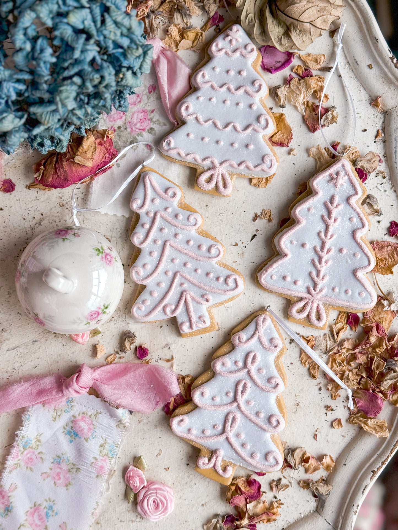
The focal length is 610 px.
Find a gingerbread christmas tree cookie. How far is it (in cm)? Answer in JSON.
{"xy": [238, 404], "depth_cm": 34.8}
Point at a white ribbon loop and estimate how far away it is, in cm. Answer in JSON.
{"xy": [346, 89], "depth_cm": 36.3}
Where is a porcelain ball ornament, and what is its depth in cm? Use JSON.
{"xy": [69, 279], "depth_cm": 31.0}
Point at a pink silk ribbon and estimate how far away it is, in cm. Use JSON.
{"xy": [170, 77], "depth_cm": 36.3}
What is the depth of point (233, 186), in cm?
36.5
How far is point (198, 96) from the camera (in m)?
0.358
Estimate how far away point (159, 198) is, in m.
0.357
